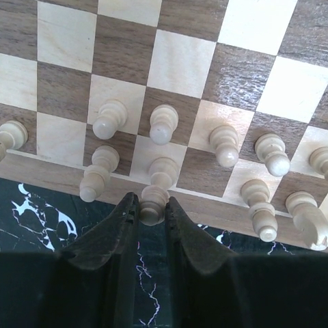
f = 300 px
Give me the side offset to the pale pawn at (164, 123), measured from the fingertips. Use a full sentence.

Relative to the jaws, the side-to-side position of the pale pawn at (164, 123) is 0.7 cm right.

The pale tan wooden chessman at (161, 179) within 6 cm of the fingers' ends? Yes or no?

Yes

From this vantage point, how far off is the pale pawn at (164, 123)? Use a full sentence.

Seen from the camera, the pale pawn at (164, 123) lies at a depth of 14.8 cm.

